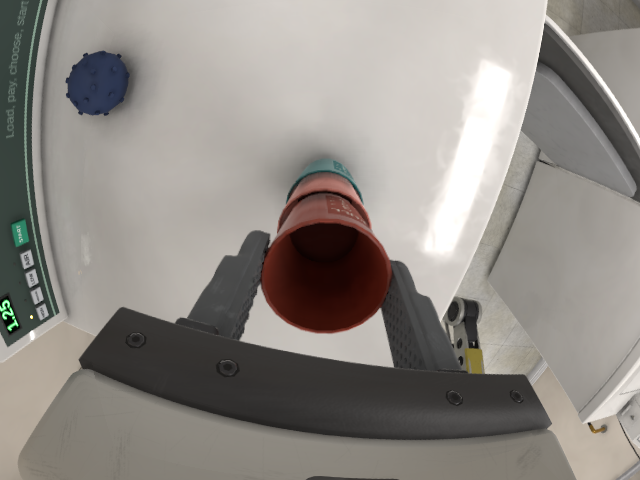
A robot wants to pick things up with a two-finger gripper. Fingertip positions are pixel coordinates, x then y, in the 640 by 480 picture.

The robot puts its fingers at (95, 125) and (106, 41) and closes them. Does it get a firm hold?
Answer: Yes

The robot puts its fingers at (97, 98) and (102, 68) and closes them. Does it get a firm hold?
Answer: No

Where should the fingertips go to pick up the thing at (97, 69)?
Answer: [[98, 125], [107, 41]]

